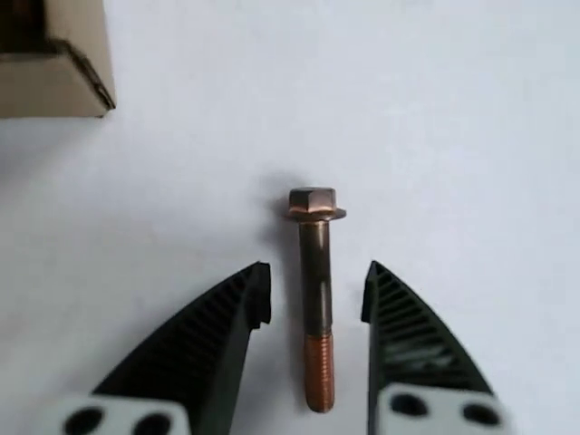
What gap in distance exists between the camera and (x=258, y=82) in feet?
0.371

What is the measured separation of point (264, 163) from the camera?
0.376 ft

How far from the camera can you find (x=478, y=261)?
5.27 inches

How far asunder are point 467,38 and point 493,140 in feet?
0.108

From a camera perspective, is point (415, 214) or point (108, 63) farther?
point (415, 214)

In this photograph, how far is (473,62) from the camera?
0.130m

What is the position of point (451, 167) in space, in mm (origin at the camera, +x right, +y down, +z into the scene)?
(53, -14, 129)

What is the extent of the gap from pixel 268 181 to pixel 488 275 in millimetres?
79

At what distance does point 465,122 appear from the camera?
0.130 meters

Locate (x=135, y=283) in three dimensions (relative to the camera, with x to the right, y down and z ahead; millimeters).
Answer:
(-39, 18, 108)

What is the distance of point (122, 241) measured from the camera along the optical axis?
106mm

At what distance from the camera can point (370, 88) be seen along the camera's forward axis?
0.121 m

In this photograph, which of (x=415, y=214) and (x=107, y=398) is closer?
(x=107, y=398)

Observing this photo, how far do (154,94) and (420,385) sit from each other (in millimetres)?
91

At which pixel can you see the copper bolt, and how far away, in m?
(314, 299), 0.115 m

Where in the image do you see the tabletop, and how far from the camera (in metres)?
(453, 109), 0.129 metres

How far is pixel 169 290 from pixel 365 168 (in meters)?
0.066

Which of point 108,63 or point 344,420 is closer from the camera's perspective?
point 108,63

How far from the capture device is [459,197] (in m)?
0.131
